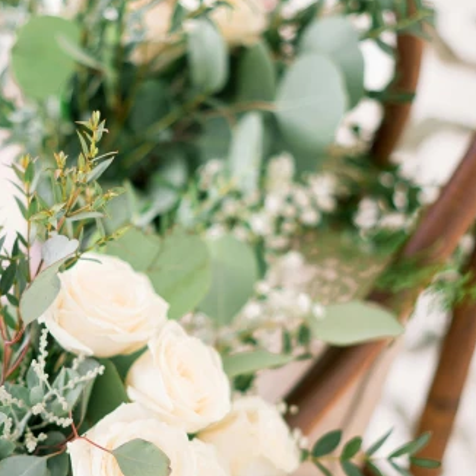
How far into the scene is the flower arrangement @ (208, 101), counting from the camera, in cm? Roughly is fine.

90 cm

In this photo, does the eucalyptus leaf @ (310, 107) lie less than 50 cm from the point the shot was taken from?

No

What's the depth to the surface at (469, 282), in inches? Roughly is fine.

33 in

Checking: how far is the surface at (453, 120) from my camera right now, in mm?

1153 mm

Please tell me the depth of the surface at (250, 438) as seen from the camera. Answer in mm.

662 mm

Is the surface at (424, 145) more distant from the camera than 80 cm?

Yes

